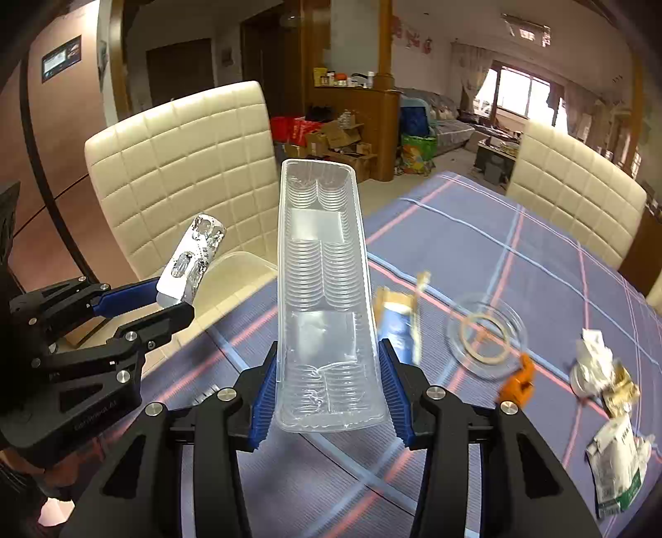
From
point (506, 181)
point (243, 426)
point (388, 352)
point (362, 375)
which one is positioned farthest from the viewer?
point (506, 181)

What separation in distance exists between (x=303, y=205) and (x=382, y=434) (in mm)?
168

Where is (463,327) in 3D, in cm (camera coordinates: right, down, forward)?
(12.2, 4.2, 21.0)

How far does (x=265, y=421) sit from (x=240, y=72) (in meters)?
3.851

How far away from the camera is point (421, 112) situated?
6.775ft

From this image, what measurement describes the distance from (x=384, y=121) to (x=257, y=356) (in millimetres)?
2222

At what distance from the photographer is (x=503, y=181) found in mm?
2367

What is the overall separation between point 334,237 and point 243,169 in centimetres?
43.1

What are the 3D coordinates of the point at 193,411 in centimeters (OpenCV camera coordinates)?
(-4.7, 4.5, 7.0)

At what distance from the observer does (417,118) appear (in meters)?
2.100

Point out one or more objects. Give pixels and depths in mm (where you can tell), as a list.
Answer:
- tape ring [484,335]
- blister pack [190,257]: 156 mm
- long clear plastic tray [323,290]
- blue plaid tablecloth [517,257]: 282 mm
- white-green packet [621,464]

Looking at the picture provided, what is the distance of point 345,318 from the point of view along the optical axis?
0.480 feet

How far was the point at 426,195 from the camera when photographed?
0.392m

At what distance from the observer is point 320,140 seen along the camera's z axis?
2.020m

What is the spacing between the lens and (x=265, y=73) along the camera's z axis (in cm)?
244.2

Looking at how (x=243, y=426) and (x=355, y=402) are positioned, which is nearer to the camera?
(x=243, y=426)

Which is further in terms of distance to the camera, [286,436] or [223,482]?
[286,436]

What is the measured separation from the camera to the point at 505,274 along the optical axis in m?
0.258
